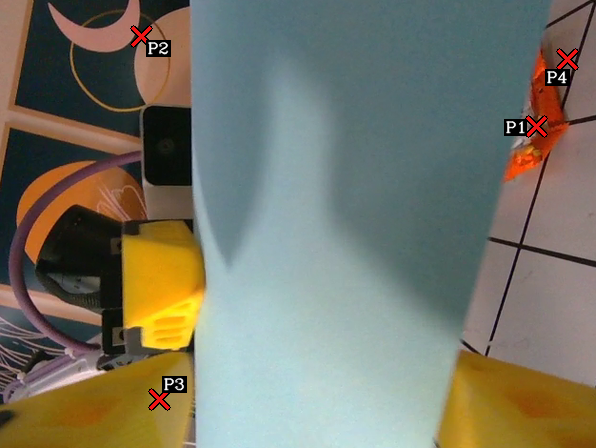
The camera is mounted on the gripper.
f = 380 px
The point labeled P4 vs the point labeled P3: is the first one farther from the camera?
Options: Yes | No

Yes

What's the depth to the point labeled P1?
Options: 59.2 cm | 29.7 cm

29.7 cm

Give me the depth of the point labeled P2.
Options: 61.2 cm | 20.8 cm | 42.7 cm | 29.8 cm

61.2 cm

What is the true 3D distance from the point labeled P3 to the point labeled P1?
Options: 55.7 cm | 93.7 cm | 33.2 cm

33.2 cm

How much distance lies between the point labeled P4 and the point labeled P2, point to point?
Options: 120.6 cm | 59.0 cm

59.0 cm

